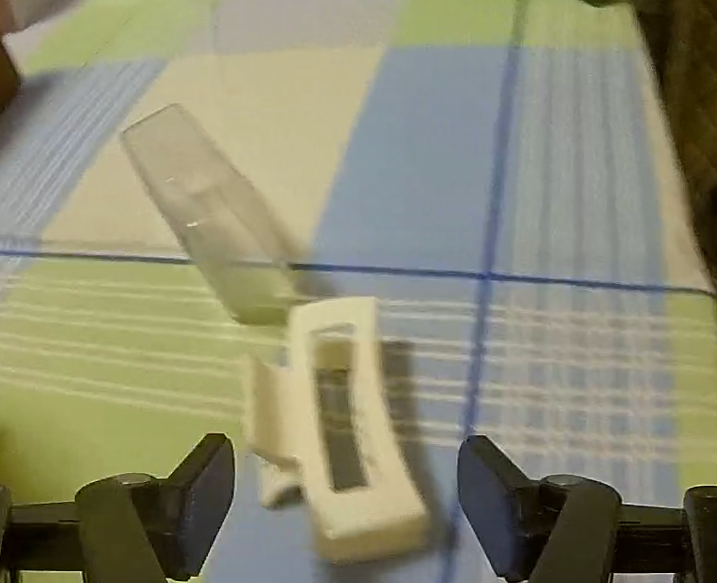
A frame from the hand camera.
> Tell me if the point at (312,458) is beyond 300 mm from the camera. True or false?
False.
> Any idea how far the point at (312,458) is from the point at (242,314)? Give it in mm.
86 mm.
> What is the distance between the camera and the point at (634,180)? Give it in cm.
28.8 cm.
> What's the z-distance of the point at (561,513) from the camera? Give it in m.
0.084 m.
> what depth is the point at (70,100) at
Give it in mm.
412 mm.
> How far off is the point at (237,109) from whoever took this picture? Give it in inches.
14.5 in.
